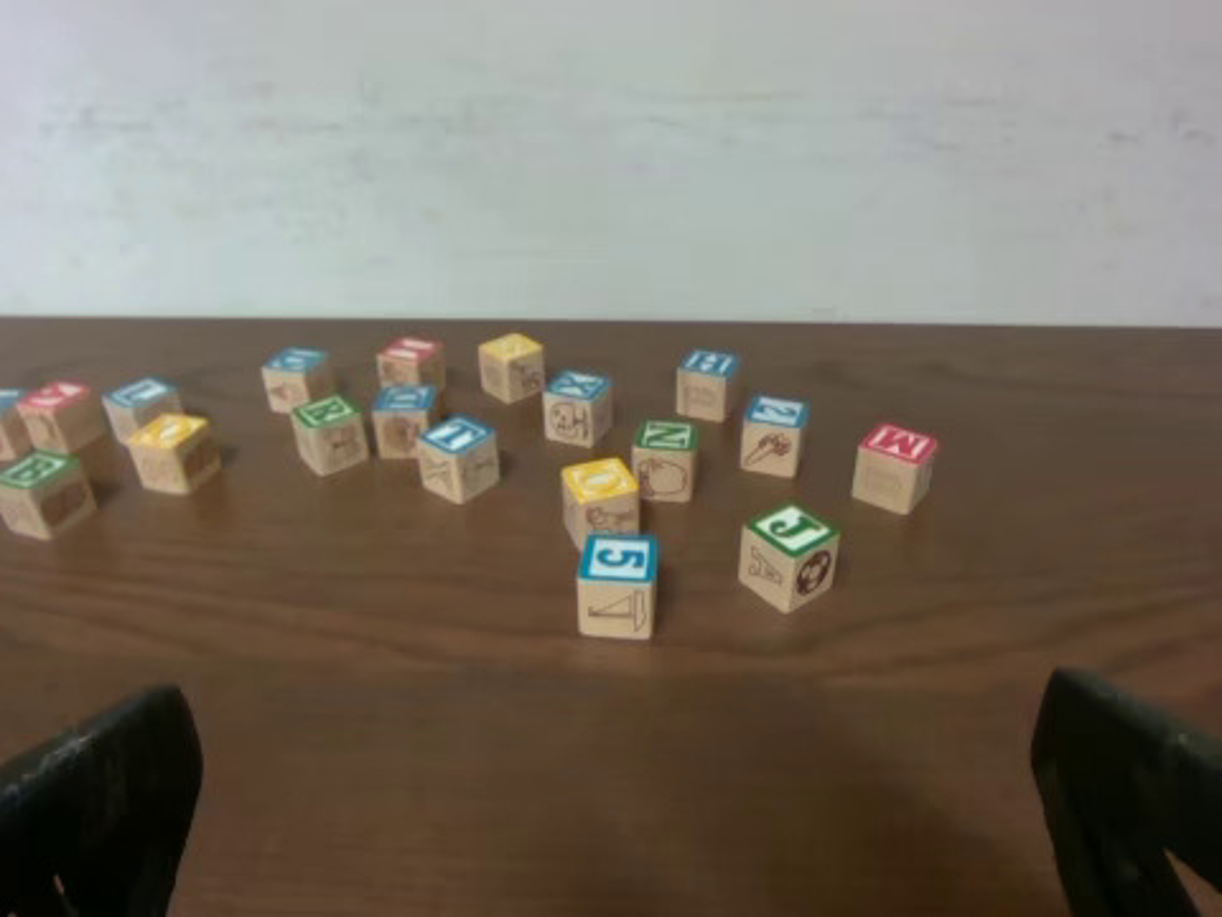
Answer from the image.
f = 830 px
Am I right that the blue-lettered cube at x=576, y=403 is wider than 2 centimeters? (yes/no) yes
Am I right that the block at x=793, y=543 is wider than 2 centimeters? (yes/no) yes
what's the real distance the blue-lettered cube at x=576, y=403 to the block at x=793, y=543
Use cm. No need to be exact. The actual distance between the blue-lettered cube at x=576, y=403 and the block at x=793, y=543 is close to 16 centimeters.
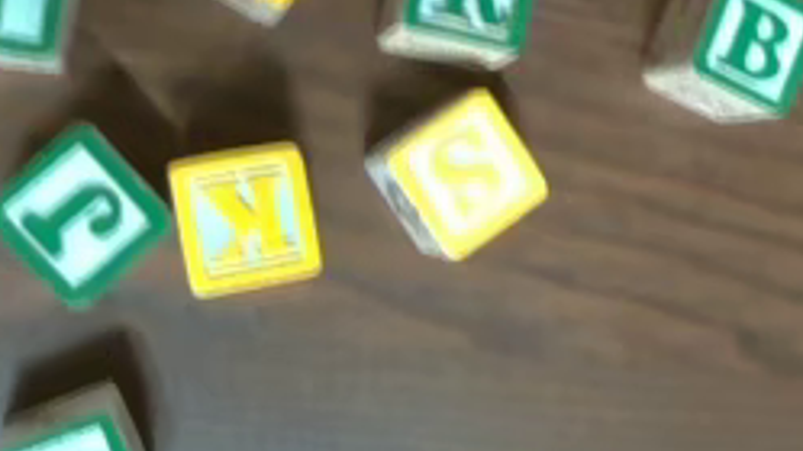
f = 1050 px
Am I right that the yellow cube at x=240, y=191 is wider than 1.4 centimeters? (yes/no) yes
